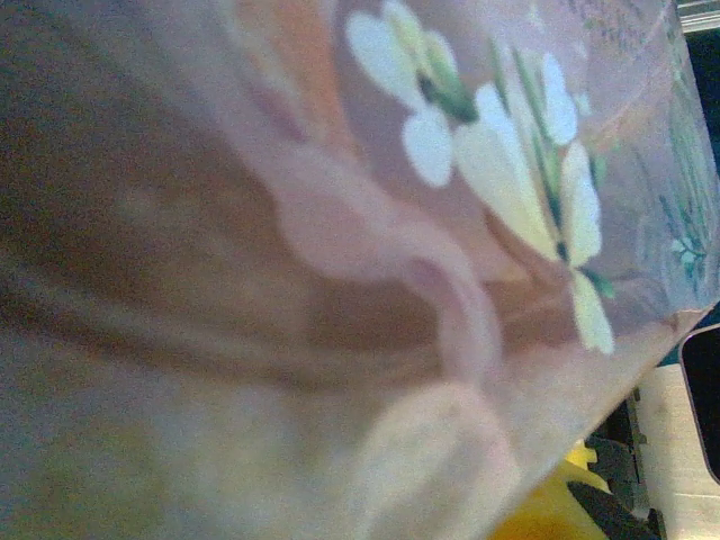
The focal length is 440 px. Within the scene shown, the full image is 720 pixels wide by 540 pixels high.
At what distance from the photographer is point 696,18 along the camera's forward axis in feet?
2.077

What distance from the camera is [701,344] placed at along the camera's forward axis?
118mm

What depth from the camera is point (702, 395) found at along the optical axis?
0.118 metres
